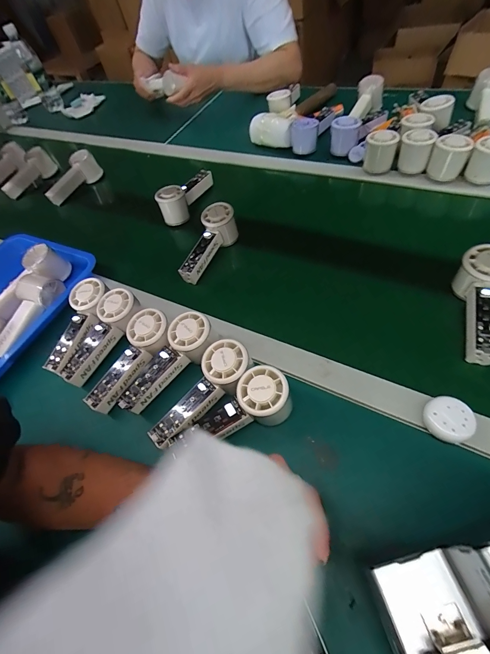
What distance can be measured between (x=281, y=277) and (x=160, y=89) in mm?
788

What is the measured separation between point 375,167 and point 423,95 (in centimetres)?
26.8

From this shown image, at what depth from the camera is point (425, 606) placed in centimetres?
21.9

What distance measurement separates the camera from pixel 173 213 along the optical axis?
0.615 metres

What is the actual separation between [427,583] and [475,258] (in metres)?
0.368

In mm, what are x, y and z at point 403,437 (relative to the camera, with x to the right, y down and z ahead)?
(174, 121, 344)

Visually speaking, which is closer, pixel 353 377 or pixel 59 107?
pixel 353 377

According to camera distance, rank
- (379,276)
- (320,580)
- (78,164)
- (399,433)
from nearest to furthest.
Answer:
(320,580) → (399,433) → (379,276) → (78,164)

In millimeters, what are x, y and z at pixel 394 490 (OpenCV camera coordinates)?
(151, 165, 317)

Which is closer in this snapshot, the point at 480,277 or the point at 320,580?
the point at 320,580

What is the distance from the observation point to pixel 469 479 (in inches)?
12.15

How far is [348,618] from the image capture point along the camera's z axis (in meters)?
0.278

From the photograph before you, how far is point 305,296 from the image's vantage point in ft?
1.868

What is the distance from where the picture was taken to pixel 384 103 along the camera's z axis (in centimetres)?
81.0

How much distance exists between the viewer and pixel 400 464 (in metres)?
0.329

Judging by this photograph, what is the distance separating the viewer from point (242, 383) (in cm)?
35.5

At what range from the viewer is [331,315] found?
0.562m

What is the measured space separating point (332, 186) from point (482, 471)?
583 millimetres

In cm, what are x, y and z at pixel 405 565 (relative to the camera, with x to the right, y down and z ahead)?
(11.9, 17.6, 23.2)

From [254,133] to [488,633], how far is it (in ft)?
2.897

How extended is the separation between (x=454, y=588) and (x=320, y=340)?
381mm

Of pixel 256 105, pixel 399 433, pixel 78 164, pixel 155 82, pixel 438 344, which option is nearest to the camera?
pixel 399 433

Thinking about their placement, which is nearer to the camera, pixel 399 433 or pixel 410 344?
pixel 399 433
